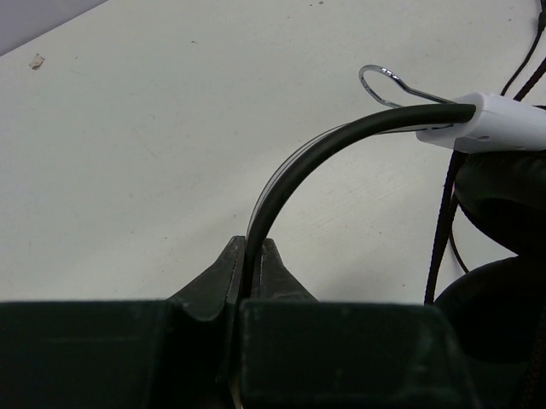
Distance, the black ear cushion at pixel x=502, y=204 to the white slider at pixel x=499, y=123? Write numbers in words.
Five centimetres.
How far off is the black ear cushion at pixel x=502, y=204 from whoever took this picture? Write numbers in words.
Fifteen centimetres.
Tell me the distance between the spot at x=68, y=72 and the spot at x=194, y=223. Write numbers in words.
Thirty-four centimetres.
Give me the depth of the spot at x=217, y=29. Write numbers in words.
Fifty-two centimetres.
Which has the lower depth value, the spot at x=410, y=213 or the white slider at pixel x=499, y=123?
The white slider at pixel x=499, y=123.
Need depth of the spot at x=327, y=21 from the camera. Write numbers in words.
Fifty centimetres.
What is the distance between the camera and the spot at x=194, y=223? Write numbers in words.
Forty-four centimetres.
